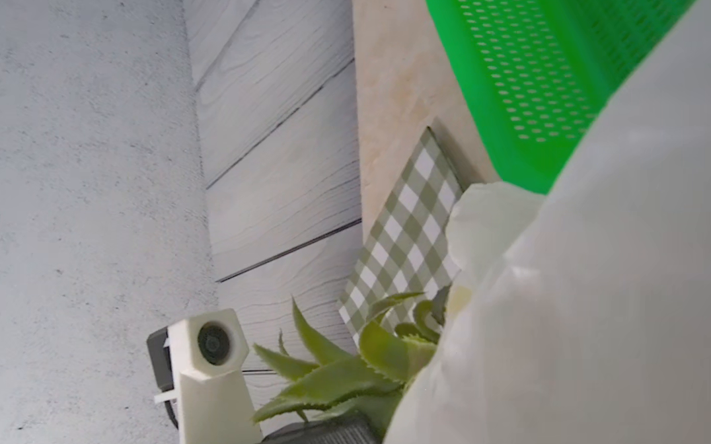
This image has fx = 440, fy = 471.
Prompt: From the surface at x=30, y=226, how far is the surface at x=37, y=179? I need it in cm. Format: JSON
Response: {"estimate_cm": 5.5}

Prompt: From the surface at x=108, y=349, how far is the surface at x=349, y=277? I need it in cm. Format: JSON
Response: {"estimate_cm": 35.5}

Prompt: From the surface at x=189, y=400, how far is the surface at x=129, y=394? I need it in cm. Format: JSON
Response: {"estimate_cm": 45.4}

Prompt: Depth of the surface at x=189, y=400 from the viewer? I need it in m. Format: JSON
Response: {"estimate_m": 0.200}

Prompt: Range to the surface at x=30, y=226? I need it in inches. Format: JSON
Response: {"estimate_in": 21.1}

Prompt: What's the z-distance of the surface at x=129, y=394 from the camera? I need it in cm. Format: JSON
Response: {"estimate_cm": 56.6}

